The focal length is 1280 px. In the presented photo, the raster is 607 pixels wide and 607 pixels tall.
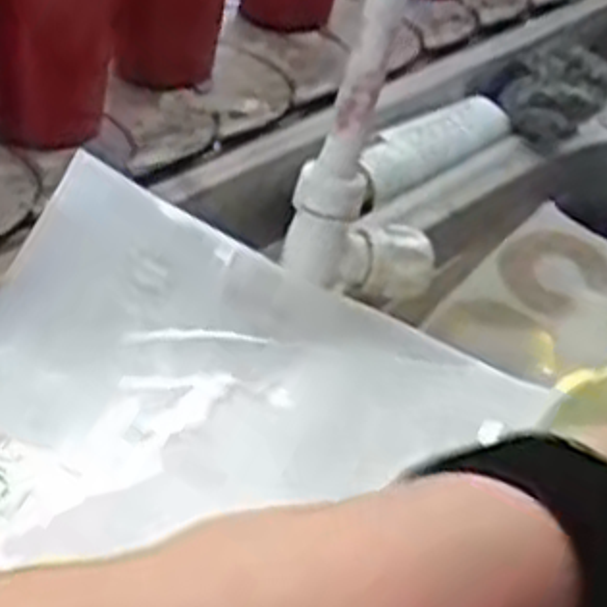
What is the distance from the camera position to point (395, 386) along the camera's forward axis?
2.204 ft

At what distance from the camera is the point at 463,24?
1038 mm

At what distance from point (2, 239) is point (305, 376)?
190mm

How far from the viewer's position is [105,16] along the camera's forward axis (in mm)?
807

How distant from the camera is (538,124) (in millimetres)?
913

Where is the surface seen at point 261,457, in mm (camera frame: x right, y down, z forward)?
(-21, 76, 626)

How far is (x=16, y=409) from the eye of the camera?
24.65 inches

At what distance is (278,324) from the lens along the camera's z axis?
67.5cm

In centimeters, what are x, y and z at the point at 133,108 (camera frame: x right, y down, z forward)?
(-11.3, -12.9, 85.1)

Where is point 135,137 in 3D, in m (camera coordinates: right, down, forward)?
(-0.109, -0.107, 0.826)

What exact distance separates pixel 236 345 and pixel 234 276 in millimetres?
39

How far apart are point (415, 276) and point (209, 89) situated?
27.1 centimetres

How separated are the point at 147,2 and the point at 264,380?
323 millimetres

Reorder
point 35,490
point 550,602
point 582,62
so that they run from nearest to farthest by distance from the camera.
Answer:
point 550,602, point 35,490, point 582,62

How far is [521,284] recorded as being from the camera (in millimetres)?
867

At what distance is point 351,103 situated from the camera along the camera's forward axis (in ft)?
2.056

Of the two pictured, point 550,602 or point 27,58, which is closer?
point 550,602

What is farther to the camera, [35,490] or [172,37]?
[172,37]

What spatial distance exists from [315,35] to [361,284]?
1.120 ft

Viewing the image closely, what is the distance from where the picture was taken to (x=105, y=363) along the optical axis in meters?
0.656

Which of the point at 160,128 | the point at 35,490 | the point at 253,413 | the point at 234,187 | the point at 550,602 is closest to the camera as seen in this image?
the point at 550,602
